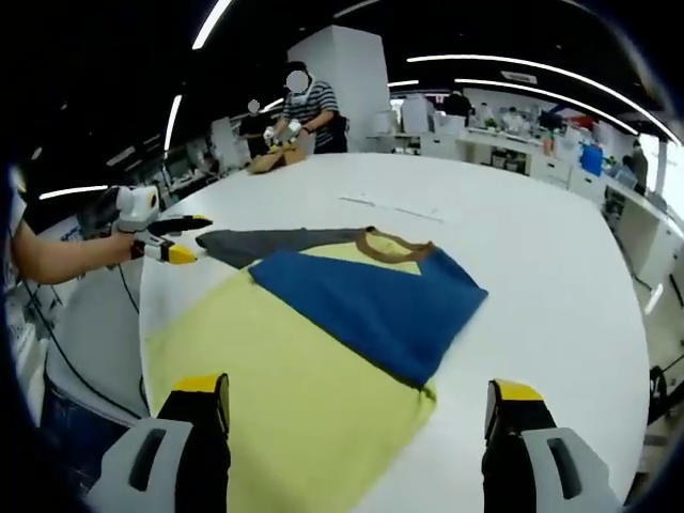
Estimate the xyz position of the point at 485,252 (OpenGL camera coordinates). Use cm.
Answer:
(21.0, 3.3, -31.4)

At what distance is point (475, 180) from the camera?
0.604m

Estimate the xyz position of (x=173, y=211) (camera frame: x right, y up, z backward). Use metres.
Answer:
(-1.151, 0.404, -1.076)

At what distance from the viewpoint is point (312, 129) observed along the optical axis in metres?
1.316

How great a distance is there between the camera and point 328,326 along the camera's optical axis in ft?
0.805

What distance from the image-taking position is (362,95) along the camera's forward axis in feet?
7.439

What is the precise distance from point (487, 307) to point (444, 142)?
2.255 metres

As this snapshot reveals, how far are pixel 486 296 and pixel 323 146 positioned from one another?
1.584m

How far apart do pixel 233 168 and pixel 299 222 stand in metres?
5.498

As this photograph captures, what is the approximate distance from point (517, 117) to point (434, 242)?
593.4cm

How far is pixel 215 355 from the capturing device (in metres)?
0.228

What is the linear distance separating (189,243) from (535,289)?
0.794 meters

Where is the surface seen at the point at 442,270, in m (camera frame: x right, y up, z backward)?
(0.120, 0.004, -0.286)

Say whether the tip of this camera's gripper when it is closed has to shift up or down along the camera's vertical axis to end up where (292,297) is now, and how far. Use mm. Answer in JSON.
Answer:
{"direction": "up", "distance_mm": 24}

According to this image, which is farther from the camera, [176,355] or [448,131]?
[448,131]

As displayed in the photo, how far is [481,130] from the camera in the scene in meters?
3.468

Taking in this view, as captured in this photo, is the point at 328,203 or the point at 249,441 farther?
the point at 328,203

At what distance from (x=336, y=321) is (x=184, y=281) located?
1.158ft

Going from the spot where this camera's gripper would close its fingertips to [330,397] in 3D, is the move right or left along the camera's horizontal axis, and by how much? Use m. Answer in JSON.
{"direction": "left", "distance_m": 0.031}

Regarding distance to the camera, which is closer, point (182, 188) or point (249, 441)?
point (249, 441)

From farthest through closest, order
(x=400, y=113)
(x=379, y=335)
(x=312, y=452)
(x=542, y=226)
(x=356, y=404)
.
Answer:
(x=400, y=113)
(x=542, y=226)
(x=379, y=335)
(x=356, y=404)
(x=312, y=452)

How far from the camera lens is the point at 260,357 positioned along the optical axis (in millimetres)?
223

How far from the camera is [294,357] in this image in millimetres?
219

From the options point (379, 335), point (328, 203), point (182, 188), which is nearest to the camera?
point (379, 335)

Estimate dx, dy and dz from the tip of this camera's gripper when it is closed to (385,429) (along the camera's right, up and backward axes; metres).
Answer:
(0.014, -0.069, -0.022)

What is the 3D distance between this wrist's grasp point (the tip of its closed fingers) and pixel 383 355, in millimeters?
82

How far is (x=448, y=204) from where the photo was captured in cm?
46.7
